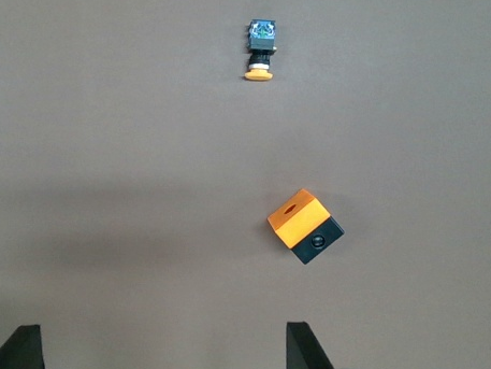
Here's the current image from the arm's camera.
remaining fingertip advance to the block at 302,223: 39.2 cm.
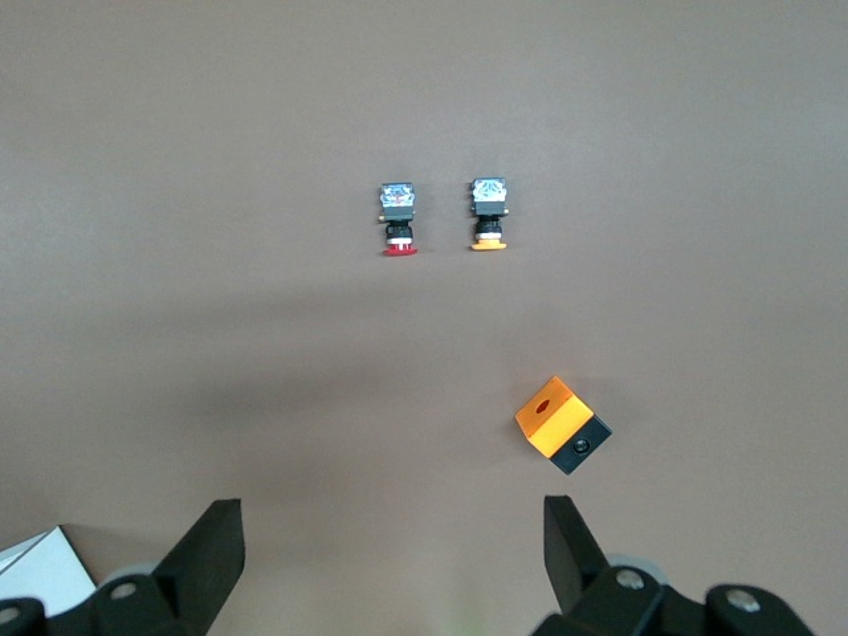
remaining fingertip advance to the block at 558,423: 38.4 cm.
